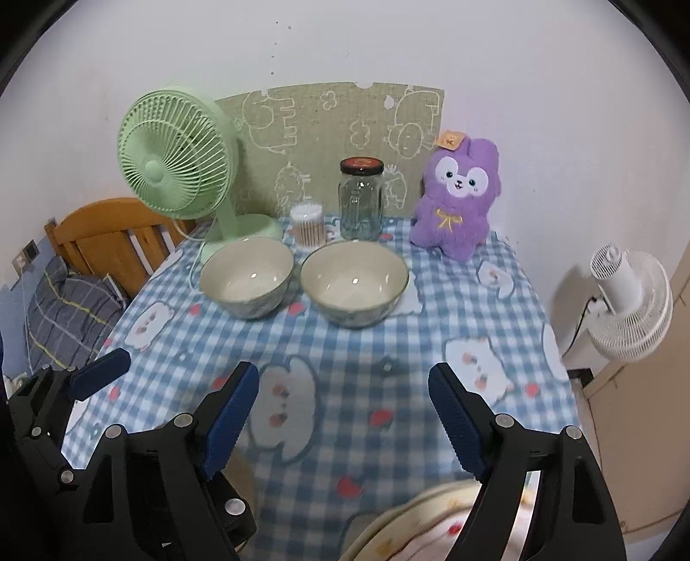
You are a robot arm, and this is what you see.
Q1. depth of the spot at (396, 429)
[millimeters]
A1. About 234 mm.

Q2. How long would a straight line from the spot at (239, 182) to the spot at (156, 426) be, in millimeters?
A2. About 485 mm.

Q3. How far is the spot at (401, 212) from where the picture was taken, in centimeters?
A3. About 51.8 cm.

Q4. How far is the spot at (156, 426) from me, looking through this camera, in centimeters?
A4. About 22.7 cm.

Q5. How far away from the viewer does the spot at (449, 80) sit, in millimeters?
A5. About 314 mm.

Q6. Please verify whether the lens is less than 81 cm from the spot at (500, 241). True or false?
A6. True.

